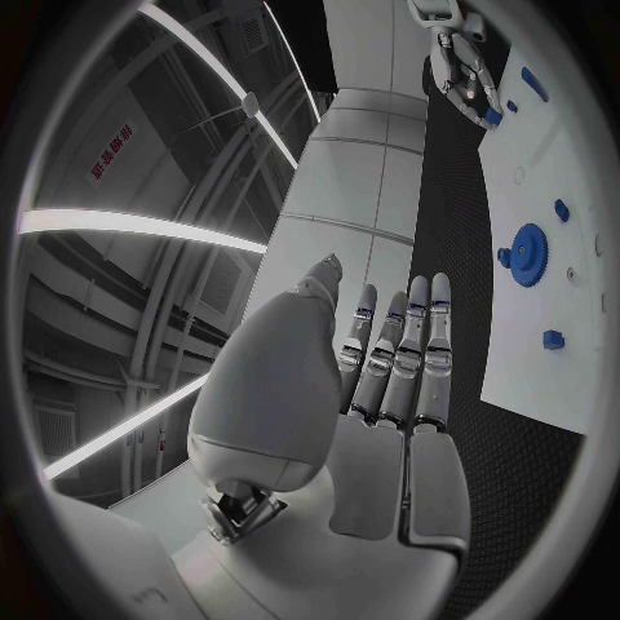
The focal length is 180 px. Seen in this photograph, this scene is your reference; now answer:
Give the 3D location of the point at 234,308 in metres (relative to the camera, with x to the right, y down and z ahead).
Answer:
(-1.447, -0.061, 2.996)

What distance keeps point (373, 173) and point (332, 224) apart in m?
0.54

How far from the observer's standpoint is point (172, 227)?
992mm

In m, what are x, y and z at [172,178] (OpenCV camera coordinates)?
(-1.758, -1.327, 1.505)

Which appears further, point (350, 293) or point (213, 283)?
point (213, 283)

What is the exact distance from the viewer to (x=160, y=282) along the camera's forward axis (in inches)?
53.89

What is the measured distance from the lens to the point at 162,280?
138.0 cm

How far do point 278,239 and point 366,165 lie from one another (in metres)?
0.93

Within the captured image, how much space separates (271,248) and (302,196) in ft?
1.53

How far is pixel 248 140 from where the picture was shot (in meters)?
2.01

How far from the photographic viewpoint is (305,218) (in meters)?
1.34

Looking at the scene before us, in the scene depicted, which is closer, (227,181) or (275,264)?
(275,264)

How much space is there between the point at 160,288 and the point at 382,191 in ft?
7.21

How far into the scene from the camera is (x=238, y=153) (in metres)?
1.95

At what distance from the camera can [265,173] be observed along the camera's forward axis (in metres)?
2.68

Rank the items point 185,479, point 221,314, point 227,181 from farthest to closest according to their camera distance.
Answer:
1. point 221,314
2. point 227,181
3. point 185,479

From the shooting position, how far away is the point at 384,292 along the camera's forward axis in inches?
42.31

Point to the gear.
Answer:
(527,249)
